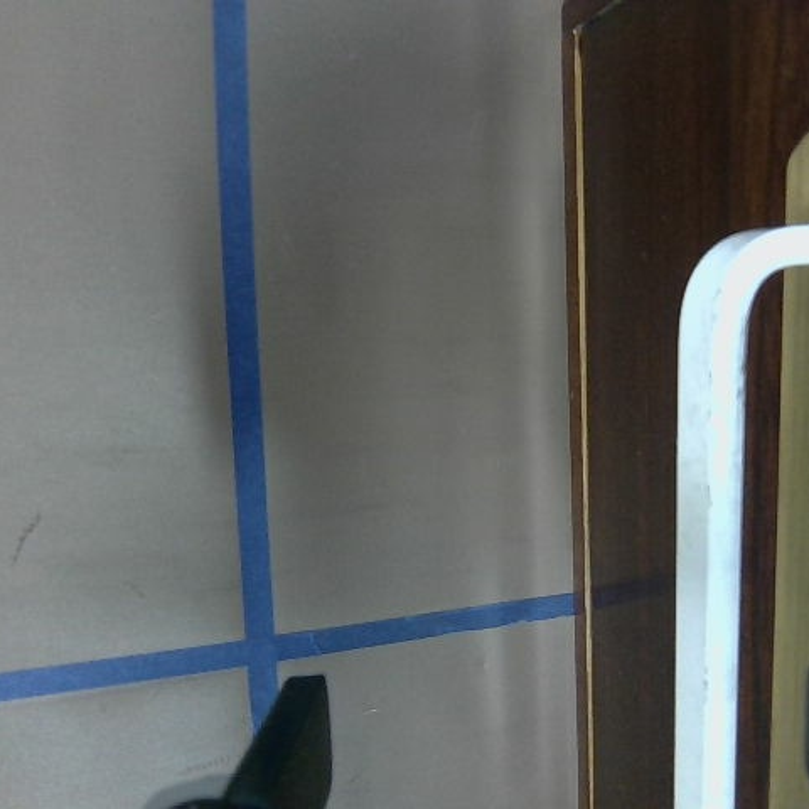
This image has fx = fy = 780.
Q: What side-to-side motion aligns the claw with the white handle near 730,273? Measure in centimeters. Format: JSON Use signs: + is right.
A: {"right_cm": 2.9}
